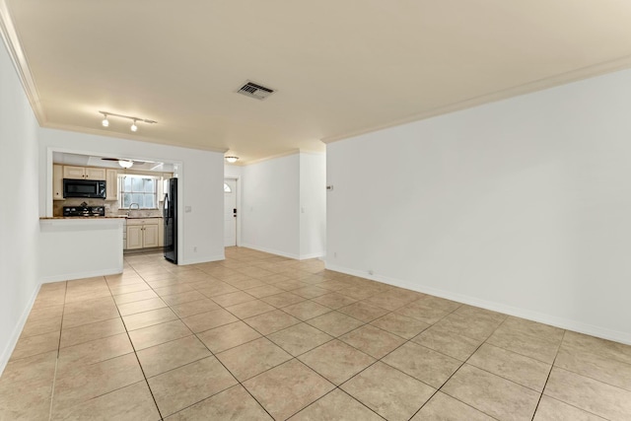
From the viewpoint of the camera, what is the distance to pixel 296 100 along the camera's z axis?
3.51 m

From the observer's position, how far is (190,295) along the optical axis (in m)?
3.94

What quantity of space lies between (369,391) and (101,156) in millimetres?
5803

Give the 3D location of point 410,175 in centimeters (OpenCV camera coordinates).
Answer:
(147, -53, 425)

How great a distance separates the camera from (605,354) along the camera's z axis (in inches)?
95.1

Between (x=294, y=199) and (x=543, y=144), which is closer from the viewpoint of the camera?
(x=543, y=144)

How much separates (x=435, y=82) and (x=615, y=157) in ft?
6.12

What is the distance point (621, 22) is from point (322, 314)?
12.0ft

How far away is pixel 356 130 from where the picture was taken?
4.86 m

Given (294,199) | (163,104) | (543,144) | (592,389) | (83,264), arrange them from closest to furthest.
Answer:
(592,389) → (543,144) → (163,104) → (83,264) → (294,199)

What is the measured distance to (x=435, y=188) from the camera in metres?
3.96

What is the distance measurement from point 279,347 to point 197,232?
4.38 metres

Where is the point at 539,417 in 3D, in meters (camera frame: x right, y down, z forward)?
(1.39, 1.29, 1.71)

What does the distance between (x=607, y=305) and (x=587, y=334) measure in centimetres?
36

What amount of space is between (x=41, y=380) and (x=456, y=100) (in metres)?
4.88

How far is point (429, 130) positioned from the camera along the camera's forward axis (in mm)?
4027

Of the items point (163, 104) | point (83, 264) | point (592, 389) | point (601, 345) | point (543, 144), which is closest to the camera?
point (592, 389)

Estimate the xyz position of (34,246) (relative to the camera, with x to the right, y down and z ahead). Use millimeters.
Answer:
(-3820, 495, 3721)

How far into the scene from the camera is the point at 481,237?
352cm

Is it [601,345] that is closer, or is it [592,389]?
[592,389]

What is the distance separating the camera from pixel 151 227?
24.9 ft

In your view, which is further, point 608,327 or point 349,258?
point 349,258

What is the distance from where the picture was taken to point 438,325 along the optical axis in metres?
2.97
